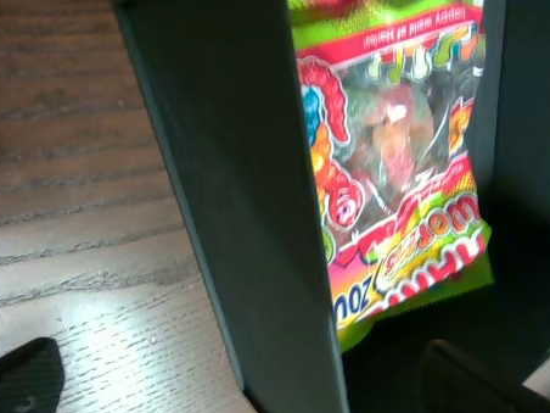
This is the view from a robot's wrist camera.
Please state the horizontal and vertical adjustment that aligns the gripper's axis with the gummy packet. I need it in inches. To line the gripper up with the gummy packet, it should move 2.3 inches to the right and 2.4 inches up.
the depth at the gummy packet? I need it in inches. The distance between the lens and the gummy packet is 5.8 inches.
